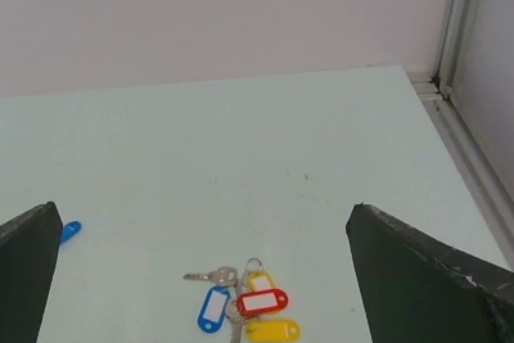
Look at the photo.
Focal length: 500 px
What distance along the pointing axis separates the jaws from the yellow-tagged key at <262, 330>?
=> 0.079m
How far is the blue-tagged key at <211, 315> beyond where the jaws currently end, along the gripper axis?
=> 0.097m
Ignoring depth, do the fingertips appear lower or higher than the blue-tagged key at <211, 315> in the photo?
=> higher
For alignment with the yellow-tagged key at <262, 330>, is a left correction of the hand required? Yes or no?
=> no
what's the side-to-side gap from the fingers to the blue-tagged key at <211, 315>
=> right by 0.005m
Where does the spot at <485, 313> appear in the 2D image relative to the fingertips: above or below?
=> below
